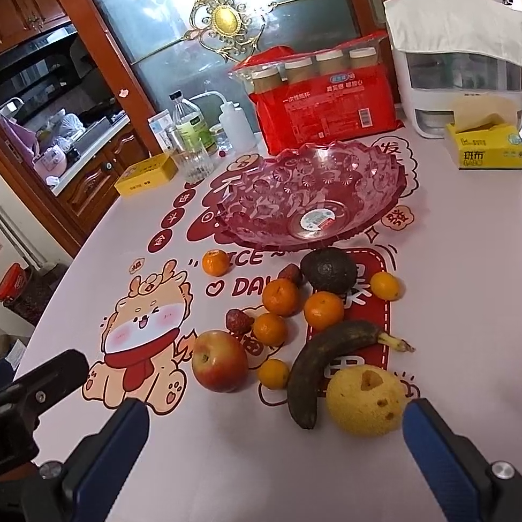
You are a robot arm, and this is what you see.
Tapping the red apple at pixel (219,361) on its left side as the camera sees it: will that move the red apple away from the dark banana?
Answer: No.
Suppose the avocado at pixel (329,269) and the red apple switched positions. On which side of the red apple would the avocado then be, left or right?
Answer: Left.
If this photo were rotated 180 degrees, which would then sit nearer the top edge, the avocado or the red apple?
Answer: The red apple.
Which side of centre, left or right, is the only one the dark banana is present in?
Answer: Right.
If the image were displayed upside down on a monitor, which of the avocado or the red apple would a viewer see further down the screen?
Answer: The avocado.
